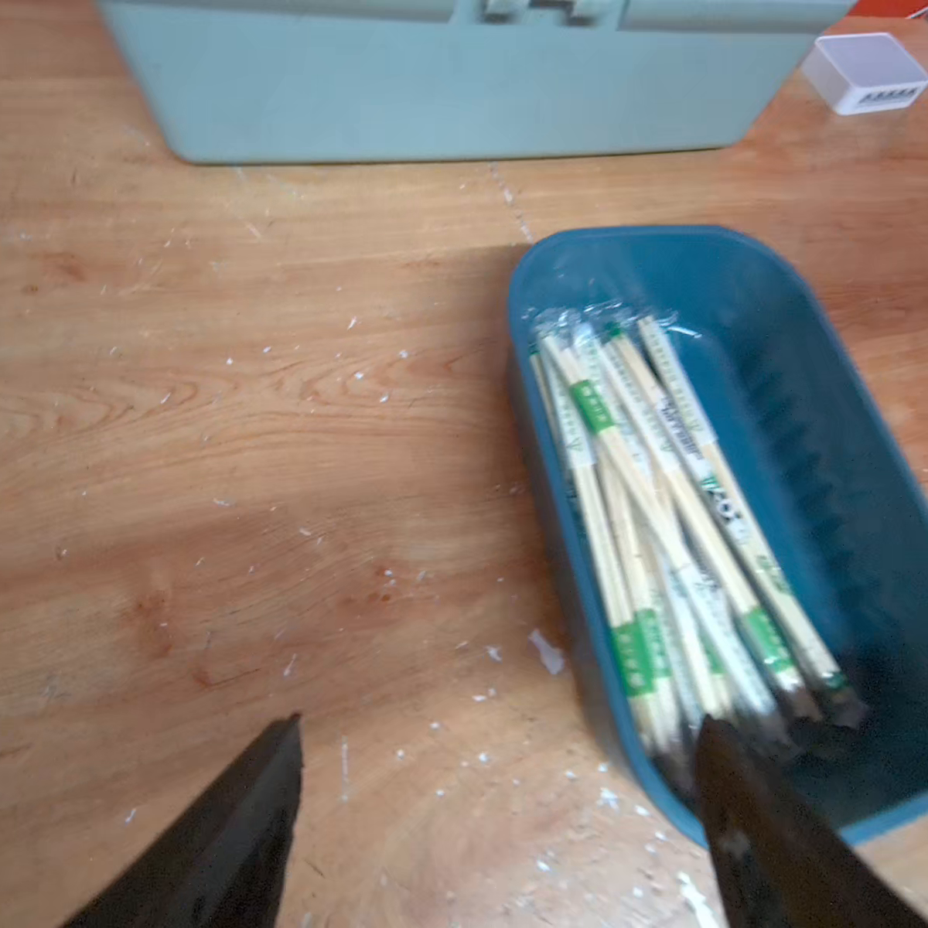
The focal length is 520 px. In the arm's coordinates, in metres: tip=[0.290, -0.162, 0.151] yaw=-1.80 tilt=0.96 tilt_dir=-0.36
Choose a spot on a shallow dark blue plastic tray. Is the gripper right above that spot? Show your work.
Shallow dark blue plastic tray: at (837, 500)
Where the gripper would land: (431, 739)
Error right in the picture ~ 0.196 m
Error up in the picture ~ 0.099 m
Picture right, in the arm's axes = (cos(yaw), sin(yaw)) = (cos(-1.80), sin(-1.80)) = (-0.227, -0.974)
Picture up, in the arm's axes = (-sin(yaw), cos(yaw)) = (0.974, -0.227)
Move = error right * picture right + error up * picture up = 0.196 * (-0.227, -0.974) + 0.099 * (0.974, -0.227) = (0.052, -0.213) m
Target = tip + move = (0.290, -0.162) + (0.052, -0.213) = (0.342, -0.375) m
Distance to move = sqrt(0.052**2 + (-0.213)**2) = 0.219 m
Lined up (within 0.02 m)? 0.219 >= 0.02, so no
